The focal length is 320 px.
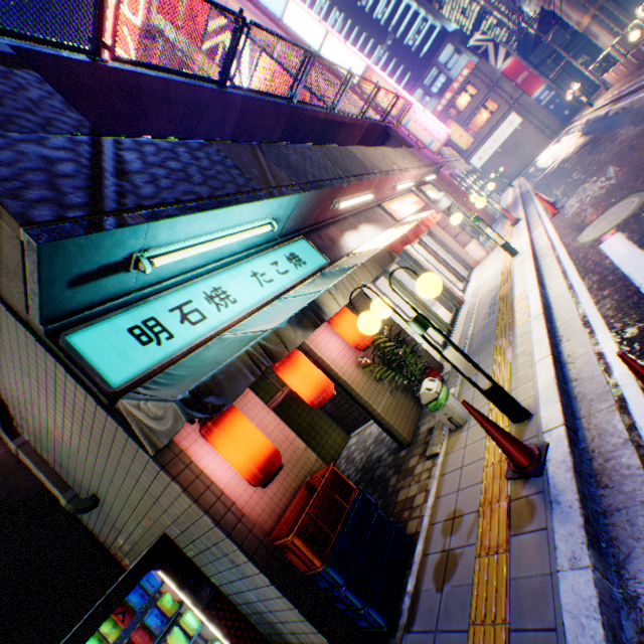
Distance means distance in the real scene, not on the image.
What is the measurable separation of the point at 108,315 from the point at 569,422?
15.7 feet

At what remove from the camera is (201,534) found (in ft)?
10.2

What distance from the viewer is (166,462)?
115 inches

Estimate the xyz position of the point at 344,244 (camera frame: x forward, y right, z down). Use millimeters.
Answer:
(7379, 519, -1787)

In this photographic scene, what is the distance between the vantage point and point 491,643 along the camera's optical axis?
2.16 metres

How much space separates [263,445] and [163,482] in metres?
0.96

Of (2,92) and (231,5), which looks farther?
(231,5)

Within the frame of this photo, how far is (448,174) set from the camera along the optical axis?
21672 millimetres

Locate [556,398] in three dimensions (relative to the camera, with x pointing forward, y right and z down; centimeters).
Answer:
(346, 253, 83)

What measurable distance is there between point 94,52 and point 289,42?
4.17 meters

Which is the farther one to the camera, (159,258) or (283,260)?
(283,260)

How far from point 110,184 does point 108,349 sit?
156 centimetres

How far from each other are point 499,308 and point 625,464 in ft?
16.4

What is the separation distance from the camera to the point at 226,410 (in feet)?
11.2

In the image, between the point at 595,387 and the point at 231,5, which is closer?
the point at 595,387

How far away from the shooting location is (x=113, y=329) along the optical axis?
3252 mm

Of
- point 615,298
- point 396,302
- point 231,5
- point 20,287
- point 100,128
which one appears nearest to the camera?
point 20,287

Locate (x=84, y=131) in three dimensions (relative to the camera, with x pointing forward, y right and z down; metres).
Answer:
(3.50, -2.59, -2.07)

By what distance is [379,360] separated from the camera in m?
6.55

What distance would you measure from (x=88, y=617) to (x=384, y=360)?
537 centimetres

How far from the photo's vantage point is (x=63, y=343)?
2.93 m

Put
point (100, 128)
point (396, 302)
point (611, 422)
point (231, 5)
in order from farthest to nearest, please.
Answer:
point (231, 5) → point (396, 302) → point (100, 128) → point (611, 422)

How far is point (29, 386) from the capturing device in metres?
3.71
